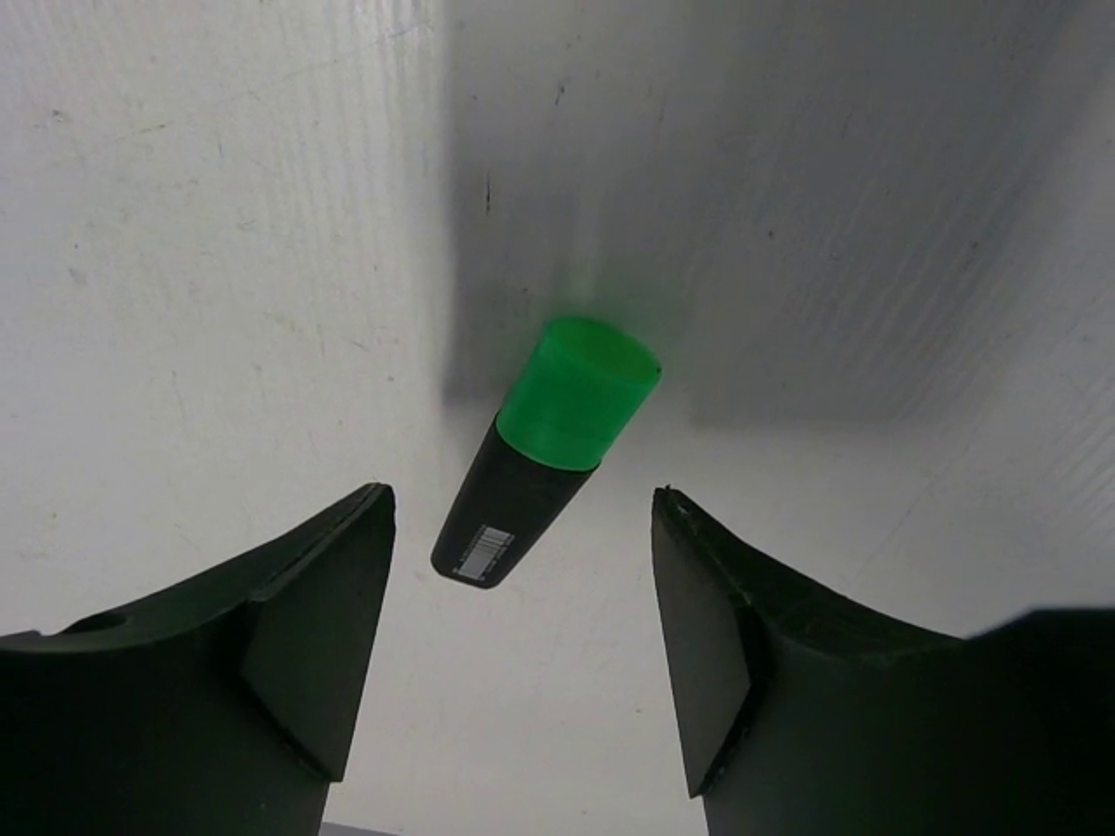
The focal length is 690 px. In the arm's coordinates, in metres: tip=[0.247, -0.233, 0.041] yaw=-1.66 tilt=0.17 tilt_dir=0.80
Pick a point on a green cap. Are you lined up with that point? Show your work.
Green cap: pixel (547, 446)
Going straight down, the gripper lands at: (528, 458)
Gap right in the picture ≈ 0.005 m
Gap up in the picture ≈ 0.005 m
Picture right, in the arm's axes = (cos(yaw), sin(yaw)) = (cos(-1.66), sin(-1.66)) = (-0.089, -0.996)
Picture up, in the arm's axes = (-sin(yaw), cos(yaw)) = (0.996, -0.089)
Move = gap right × picture right + gap up × picture up = 0.005 × (-0.089, -0.996) + 0.005 × (0.996, -0.089) = (0.005, -0.005) m
New position = tip + move = (0.247, -0.233) + (0.005, -0.005) = (0.252, -0.238) m
Length of the move = √(0.005² + (-0.005)²) = 0.007 m
Lined up (within 0.02 m)? 0.007 < 0.02, so yes
